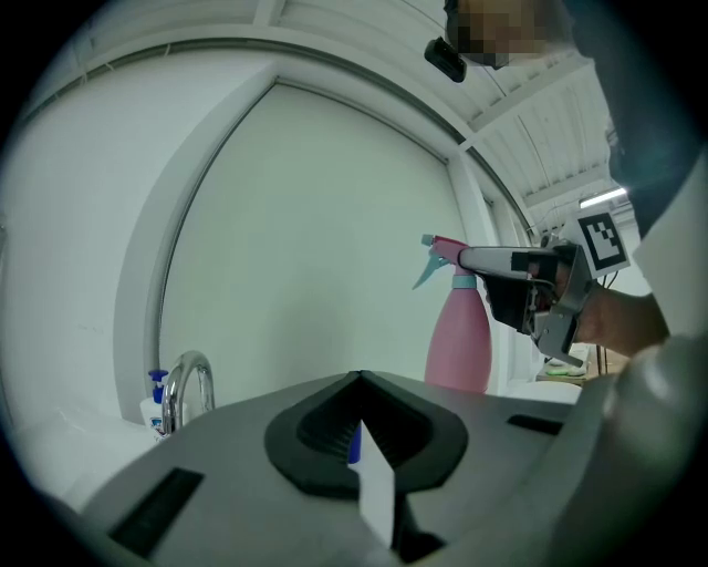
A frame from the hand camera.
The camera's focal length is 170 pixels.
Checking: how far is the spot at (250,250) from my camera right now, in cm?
44.0 cm
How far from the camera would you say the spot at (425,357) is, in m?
0.659 m
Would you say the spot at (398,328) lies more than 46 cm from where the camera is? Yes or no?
yes
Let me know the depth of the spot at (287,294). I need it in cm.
46.9 cm
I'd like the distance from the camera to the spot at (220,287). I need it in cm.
38.8 cm
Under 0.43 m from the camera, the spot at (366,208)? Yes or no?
no
